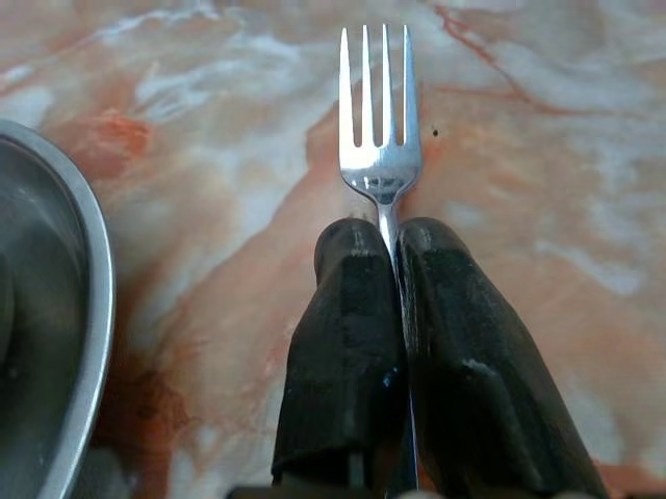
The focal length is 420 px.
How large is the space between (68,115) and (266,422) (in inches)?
6.60

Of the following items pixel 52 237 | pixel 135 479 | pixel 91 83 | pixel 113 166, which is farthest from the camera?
pixel 91 83

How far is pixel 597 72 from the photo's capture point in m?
0.18

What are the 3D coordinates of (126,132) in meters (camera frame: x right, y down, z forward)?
(-0.089, -0.047, 0.179)

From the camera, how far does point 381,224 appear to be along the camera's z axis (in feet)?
0.41

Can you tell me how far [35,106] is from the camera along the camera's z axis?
196 mm

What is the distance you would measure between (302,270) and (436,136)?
3.08 inches

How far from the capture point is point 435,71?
191mm

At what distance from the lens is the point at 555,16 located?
210 mm

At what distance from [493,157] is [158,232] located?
0.12 meters

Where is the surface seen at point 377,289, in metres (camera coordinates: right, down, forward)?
(0.007, 0.008, 0.069)

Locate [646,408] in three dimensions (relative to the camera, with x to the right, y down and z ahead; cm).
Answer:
(8.0, 4.3, 10.7)

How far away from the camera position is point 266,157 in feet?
0.54

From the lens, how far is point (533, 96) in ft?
0.58

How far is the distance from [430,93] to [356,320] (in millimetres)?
147

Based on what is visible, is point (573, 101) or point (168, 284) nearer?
point (168, 284)

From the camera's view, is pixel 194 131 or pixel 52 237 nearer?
pixel 52 237

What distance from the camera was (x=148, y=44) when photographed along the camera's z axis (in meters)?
0.22

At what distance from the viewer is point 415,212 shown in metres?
0.14

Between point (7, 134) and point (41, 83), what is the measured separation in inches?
4.30

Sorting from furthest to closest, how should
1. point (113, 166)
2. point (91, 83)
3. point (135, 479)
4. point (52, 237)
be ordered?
1. point (91, 83)
2. point (113, 166)
3. point (52, 237)
4. point (135, 479)

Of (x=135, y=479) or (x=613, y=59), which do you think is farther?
(x=613, y=59)

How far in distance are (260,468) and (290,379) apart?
0.189ft
